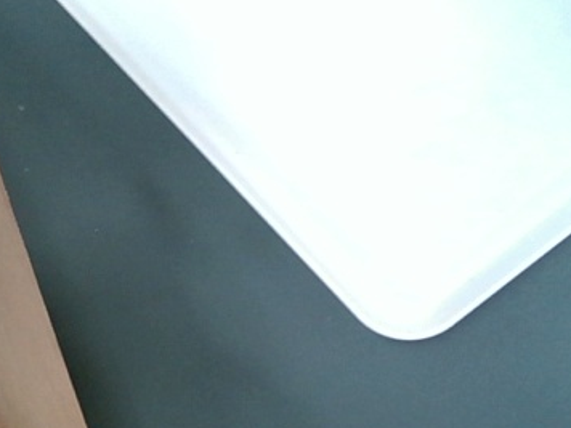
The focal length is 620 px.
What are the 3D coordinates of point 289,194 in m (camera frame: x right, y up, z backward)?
(0.001, 0.011, -0.350)

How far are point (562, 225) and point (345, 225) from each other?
0.359 ft

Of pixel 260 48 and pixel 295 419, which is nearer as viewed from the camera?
pixel 260 48

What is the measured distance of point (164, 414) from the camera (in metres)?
0.390

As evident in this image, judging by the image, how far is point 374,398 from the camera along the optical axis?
36.7 centimetres

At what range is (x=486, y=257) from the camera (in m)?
0.342

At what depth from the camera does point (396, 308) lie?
0.353 m

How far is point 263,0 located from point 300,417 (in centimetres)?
24.3

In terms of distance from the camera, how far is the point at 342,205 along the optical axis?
348 millimetres

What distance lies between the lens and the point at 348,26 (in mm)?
332

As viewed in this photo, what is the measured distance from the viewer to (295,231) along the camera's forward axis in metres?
0.353

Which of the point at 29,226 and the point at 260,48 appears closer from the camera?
the point at 260,48

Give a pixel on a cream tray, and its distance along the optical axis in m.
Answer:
(371,52), 0.333 m

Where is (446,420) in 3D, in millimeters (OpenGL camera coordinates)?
(92, -120, -363)

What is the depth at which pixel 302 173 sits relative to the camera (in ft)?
1.140

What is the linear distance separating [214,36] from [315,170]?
0.092 m

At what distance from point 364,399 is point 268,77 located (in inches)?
7.66
